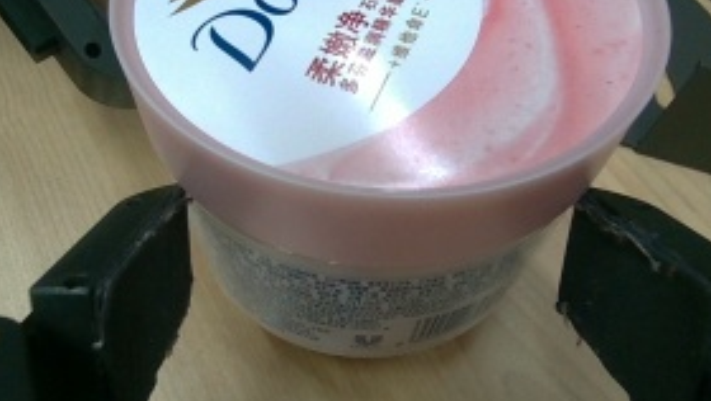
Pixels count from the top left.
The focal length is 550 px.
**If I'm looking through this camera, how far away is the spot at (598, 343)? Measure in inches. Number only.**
3.6

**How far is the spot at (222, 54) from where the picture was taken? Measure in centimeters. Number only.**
7.6

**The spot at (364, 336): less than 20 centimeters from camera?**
Yes

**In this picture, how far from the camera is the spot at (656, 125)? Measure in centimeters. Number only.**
18.3

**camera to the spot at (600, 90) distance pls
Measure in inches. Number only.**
3.0

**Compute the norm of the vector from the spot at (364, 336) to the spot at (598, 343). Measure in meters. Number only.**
0.038

